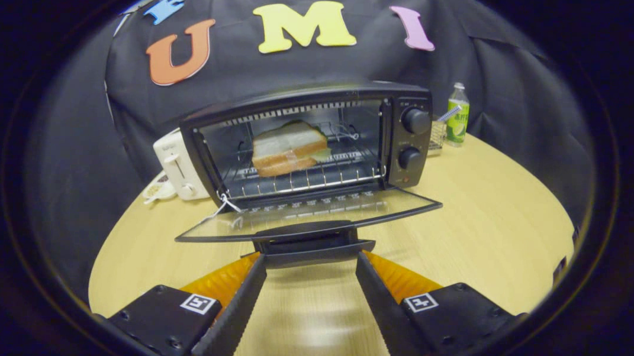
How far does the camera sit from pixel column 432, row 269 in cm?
16.9 cm
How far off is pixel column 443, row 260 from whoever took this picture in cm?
17.5 cm
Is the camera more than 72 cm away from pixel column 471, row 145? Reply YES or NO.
NO
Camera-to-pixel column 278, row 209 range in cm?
28.6 cm
